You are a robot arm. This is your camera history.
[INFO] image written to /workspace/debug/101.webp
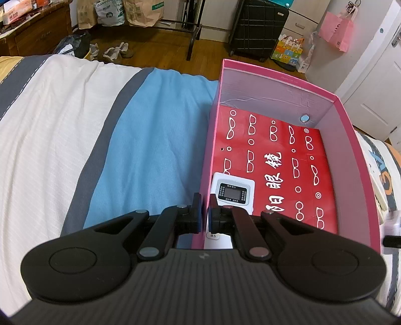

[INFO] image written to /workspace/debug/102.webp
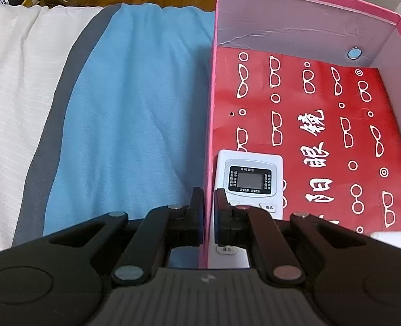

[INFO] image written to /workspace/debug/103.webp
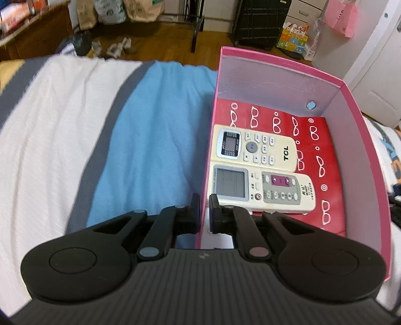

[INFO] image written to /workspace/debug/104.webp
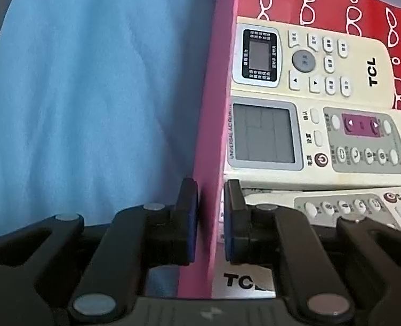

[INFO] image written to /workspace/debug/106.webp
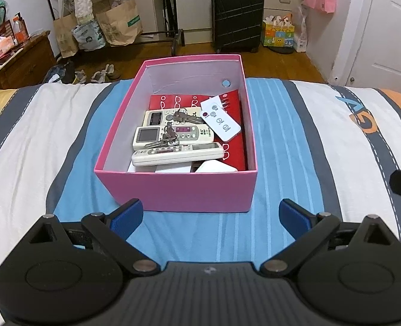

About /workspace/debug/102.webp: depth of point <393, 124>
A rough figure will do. About 23 cm
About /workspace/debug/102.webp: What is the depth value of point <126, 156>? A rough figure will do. About 23 cm
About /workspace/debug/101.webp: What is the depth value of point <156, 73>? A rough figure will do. About 36 cm
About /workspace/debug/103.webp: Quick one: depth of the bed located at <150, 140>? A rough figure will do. About 26 cm
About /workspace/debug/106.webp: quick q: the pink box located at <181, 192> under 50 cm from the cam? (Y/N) Y
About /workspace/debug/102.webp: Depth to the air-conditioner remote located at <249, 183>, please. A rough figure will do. About 20 cm
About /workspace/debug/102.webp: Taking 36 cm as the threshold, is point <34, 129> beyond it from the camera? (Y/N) N
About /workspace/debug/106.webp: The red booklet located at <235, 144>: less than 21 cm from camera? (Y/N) N
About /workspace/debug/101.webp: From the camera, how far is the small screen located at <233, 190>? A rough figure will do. About 22 cm
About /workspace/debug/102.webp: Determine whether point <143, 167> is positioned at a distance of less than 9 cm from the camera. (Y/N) N
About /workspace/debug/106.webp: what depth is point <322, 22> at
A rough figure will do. About 113 cm
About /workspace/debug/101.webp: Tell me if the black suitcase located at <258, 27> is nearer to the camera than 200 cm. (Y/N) Y
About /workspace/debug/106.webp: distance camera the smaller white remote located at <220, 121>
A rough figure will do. About 39 cm
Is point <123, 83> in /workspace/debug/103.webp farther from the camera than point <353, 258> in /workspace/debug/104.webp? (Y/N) Y
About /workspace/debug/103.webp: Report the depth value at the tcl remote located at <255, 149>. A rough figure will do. About 24 cm
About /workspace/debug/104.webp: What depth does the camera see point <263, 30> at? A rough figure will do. About 24 cm
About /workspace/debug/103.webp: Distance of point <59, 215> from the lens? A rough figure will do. About 19 cm
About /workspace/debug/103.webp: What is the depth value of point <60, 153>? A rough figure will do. About 22 cm
